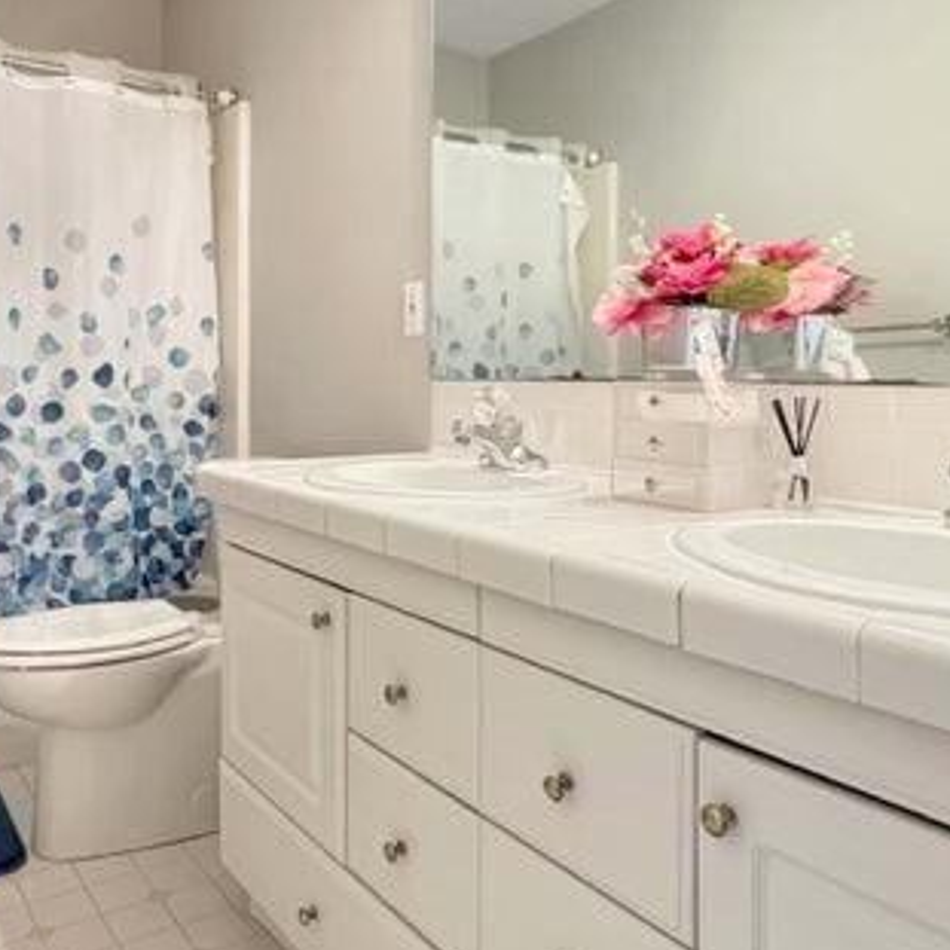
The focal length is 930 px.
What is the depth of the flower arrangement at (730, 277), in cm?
123.0
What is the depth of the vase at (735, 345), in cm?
127.5
